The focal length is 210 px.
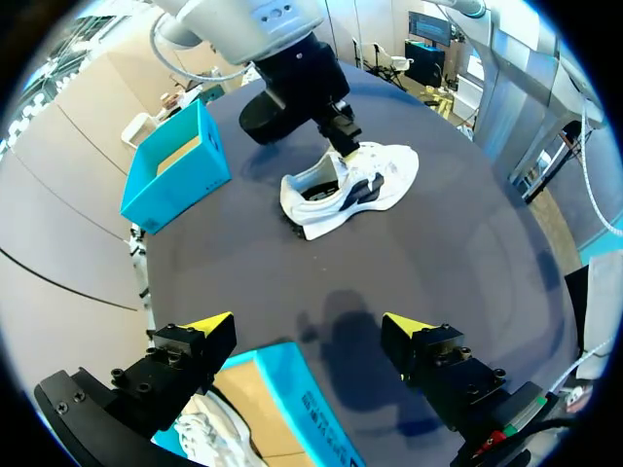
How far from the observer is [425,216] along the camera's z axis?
0.35 m

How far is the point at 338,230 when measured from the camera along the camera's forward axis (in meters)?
0.38

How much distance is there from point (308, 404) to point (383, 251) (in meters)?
0.27

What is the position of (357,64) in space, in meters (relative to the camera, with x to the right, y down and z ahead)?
(0.527, -1.906, 1.614)

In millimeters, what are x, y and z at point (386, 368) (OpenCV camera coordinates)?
(124, 208, 265)

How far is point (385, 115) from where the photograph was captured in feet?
1.59

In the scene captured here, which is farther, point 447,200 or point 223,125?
point 223,125

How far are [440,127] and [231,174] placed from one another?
1.968ft

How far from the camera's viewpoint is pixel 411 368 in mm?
66

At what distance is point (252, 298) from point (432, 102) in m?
2.44

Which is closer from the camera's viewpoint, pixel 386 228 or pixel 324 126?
pixel 324 126

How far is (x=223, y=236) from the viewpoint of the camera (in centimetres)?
42.4

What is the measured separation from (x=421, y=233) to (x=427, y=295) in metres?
0.12

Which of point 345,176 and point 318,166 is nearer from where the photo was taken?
point 345,176

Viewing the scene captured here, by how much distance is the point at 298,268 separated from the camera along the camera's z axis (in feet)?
1.19

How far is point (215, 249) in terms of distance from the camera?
16.37 inches

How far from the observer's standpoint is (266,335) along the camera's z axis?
12.82 inches
